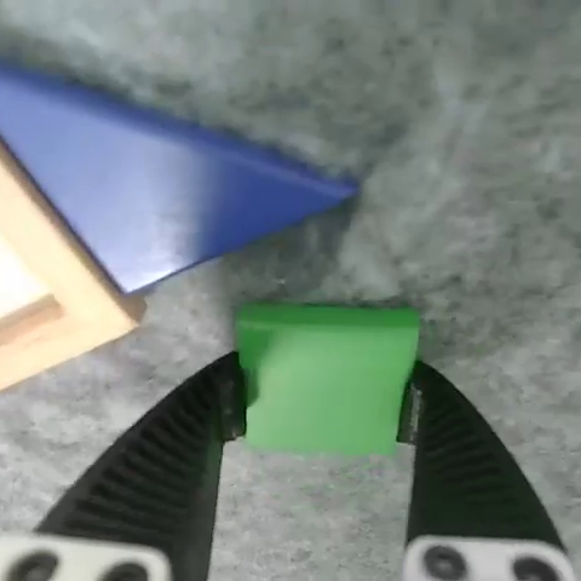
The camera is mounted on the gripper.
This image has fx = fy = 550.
To shift the view from the blue triangle @ <148, 205> toward the green square @ <324, 375>, should the camera pan left or right?
A. right
B. left

A.

If you widened the canvas to add room next to the blue triangle @ <148, 205> on the side away from the green square @ <324, 375>, which edge would you extend, left or right?
A. right
B. left

B.

